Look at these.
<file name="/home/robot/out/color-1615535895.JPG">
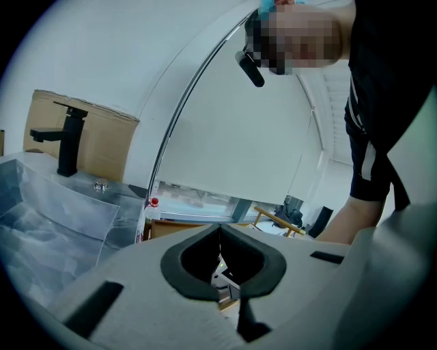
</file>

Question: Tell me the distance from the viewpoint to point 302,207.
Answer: 90.3 inches

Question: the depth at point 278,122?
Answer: 36.3 inches

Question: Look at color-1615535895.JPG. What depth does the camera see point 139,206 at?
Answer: 8.0 inches

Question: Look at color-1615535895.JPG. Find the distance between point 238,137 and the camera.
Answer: 28.2 inches

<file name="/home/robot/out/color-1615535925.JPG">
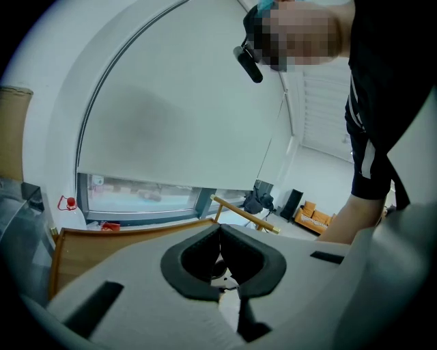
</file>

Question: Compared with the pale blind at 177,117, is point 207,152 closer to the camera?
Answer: Nope

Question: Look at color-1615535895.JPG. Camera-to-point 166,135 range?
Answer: 19.4 inches

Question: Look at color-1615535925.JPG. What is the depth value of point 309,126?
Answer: 96.1 inches

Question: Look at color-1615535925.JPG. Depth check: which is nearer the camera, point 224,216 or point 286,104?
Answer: Point 224,216

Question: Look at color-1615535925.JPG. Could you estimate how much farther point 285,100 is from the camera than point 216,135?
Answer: 36.5 inches

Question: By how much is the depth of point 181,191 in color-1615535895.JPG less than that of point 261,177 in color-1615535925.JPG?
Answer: 31.5 inches

